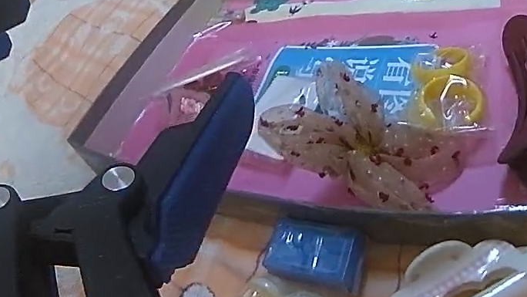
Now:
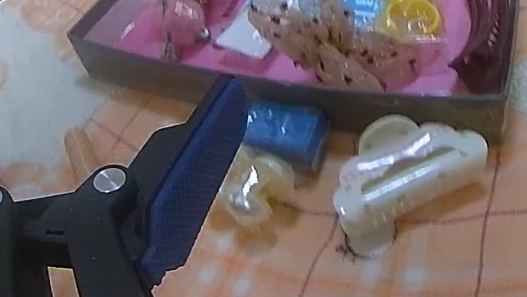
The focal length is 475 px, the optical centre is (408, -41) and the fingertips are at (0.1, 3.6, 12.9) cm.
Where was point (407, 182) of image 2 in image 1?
out of view
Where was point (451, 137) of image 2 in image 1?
[510, 256]
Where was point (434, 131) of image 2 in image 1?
[491, 251]
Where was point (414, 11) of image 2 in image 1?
[453, 95]
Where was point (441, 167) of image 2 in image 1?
[502, 293]
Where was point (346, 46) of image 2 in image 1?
[378, 146]
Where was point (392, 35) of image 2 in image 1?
[430, 127]
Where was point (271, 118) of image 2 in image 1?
[301, 242]
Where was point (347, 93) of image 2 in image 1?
[386, 214]
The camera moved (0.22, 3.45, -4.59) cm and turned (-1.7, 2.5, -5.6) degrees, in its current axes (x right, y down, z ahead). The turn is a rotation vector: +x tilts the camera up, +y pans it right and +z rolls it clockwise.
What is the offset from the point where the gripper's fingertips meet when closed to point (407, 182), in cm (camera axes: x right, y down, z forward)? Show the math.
In image 1: out of view, so can't triangulate
Estimated depth ≈ 19.1 cm
Right of the camera ≈ 0.0 cm
Down from the camera ≈ 9.7 cm
Offset = (right, down, depth) − fingertips = (0.0, 9.7, 19.1) − (0.1, 3.6, 12.9) = (-0.1, 6.1, 6.2) cm
Would closing now pinch that exact spot? no
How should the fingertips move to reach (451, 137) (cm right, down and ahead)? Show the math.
In image 1: (510, 256)
Lens distortion: too large to triangulate
Estimated depth ≈ 21.2 cm
Right of the camera ≈ 2.0 cm
Down from the camera ≈ 8.4 cm
Offset = (right, down, depth) − fingertips = (2.0, 8.4, 21.2) − (0.1, 3.6, 12.9) = (1.9, 4.8, 8.3) cm
Would closing now pinch that exact spot? no
